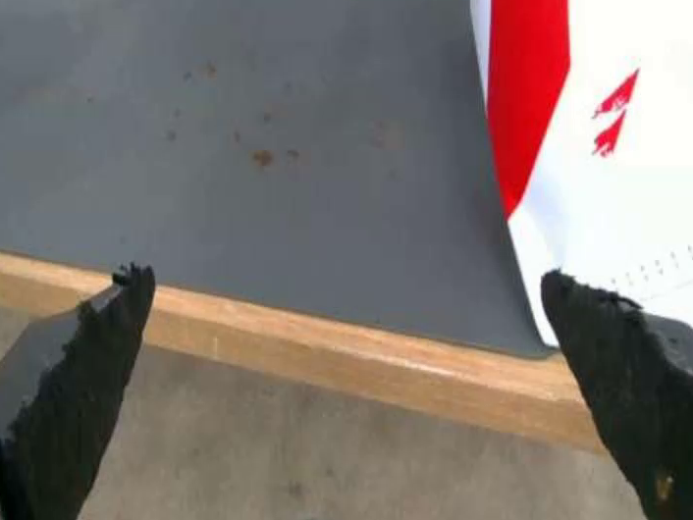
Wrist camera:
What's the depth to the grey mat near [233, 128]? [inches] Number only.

13.5

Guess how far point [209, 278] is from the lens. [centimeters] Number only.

26.0

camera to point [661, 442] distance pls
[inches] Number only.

3.7

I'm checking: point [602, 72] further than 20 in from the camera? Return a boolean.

False

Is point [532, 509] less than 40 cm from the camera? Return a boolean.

False

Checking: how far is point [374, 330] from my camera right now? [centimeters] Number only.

24.7

